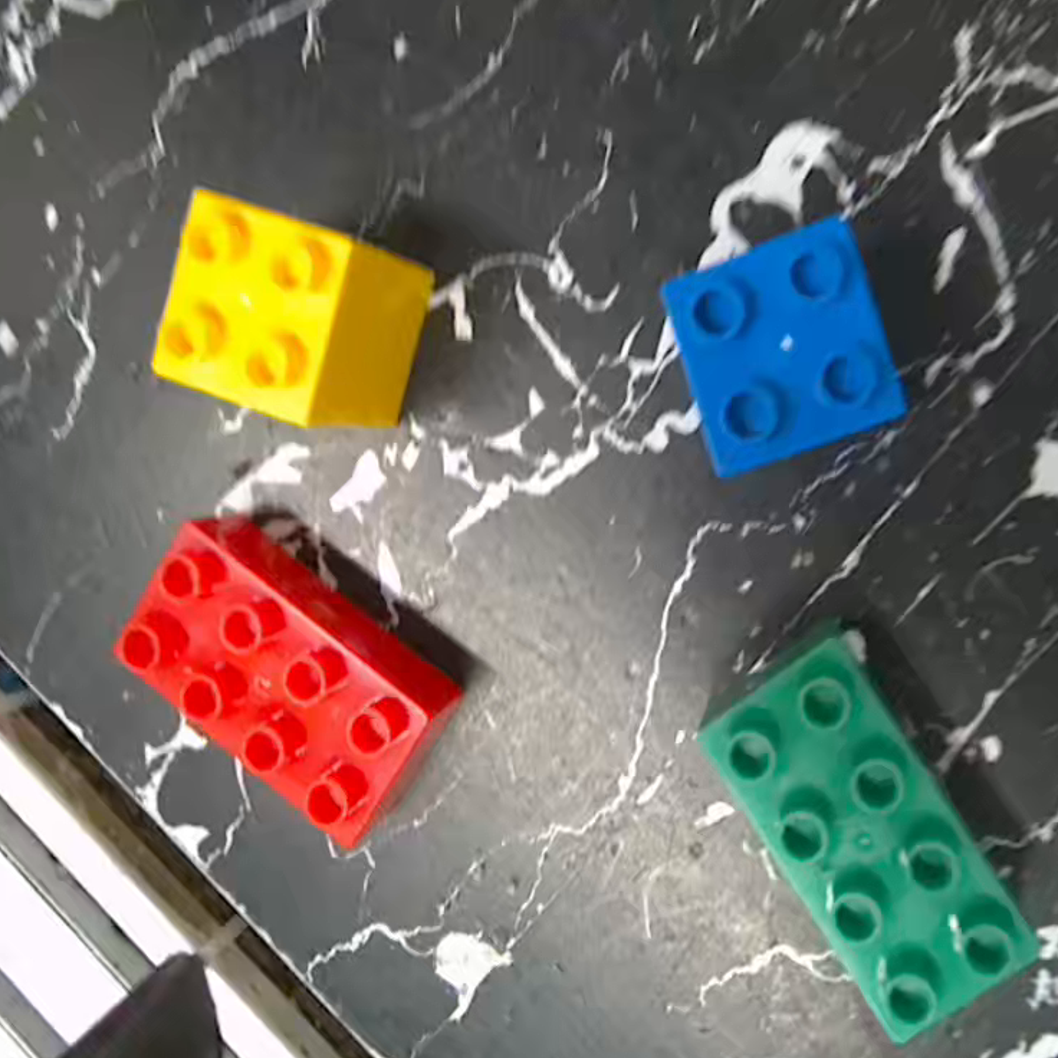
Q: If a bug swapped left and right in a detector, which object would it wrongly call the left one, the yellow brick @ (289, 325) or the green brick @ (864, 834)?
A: the green brick
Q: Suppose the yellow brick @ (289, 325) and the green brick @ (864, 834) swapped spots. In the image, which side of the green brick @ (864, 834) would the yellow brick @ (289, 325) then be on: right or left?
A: right
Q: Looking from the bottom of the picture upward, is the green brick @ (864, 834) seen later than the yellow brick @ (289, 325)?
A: no
